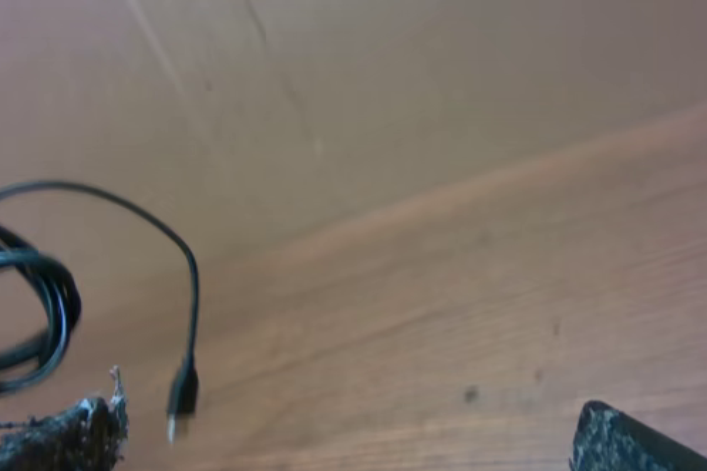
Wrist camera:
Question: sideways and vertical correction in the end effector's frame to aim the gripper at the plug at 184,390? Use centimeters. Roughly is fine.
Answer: left 17 cm, down 25 cm

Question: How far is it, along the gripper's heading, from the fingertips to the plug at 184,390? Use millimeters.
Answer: 292 mm

